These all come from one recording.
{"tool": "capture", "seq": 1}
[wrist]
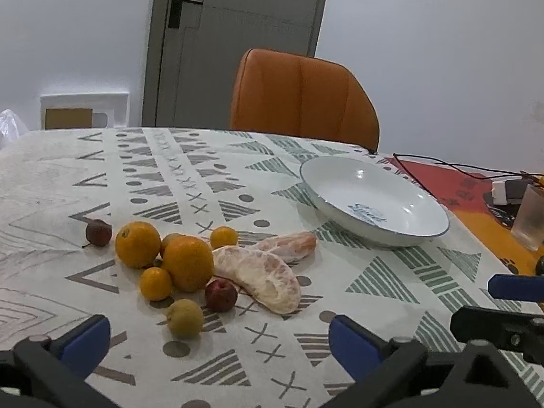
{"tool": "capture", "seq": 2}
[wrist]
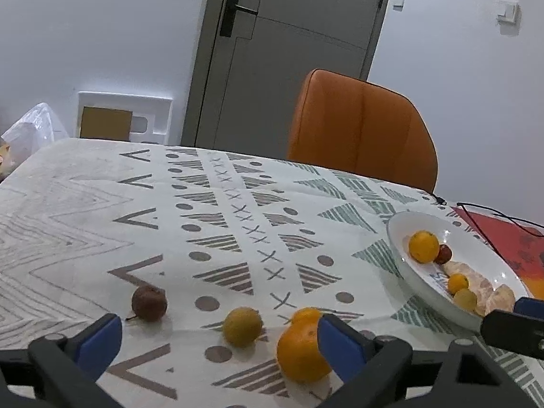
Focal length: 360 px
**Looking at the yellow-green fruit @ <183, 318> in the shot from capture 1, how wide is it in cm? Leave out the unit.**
2.5

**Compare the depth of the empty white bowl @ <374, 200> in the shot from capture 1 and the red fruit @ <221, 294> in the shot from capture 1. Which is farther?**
empty white bowl

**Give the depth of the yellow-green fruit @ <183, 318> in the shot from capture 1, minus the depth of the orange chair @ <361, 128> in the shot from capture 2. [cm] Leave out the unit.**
-60.1

